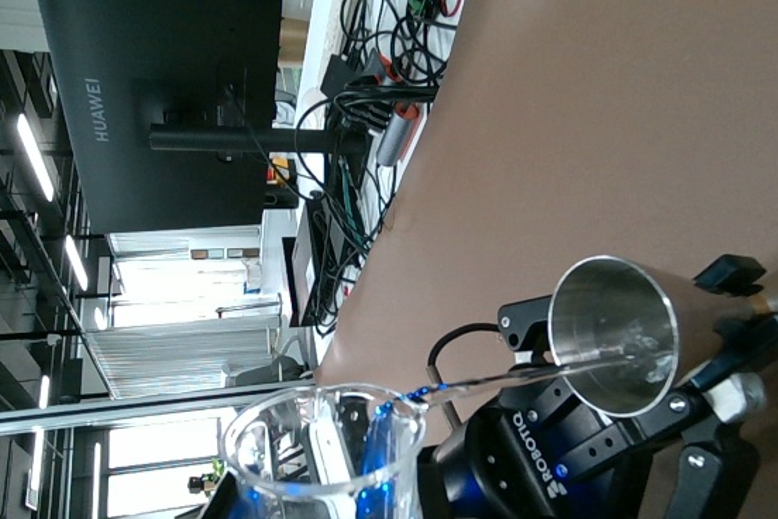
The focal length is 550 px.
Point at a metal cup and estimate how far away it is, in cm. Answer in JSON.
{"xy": [616, 308], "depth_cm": 17.0}
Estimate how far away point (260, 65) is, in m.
0.832
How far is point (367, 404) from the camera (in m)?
0.162
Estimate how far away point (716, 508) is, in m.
0.171
